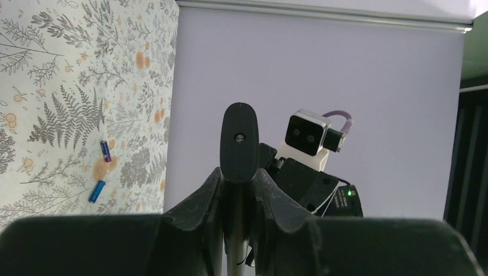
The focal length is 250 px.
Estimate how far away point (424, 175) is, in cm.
81.0
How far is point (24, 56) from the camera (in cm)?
28.4
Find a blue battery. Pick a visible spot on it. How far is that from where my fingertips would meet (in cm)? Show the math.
Where the fingertips would meet: at (241, 171), depth ≈ 14.9 cm
Blue battery: at (100, 184), depth ≈ 45.1 cm
Ahead = object depth - fingertip depth = 45.1 - 14.9 = 30.2 cm
Right of the fingertips ≈ -26.3 cm
Down from the fingertips ≈ 6.2 cm
Distance = √(ahead² + right² + down²) = √(30.2² + (-26.3)² + 6.2²) = 40.5 cm
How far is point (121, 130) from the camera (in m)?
0.517
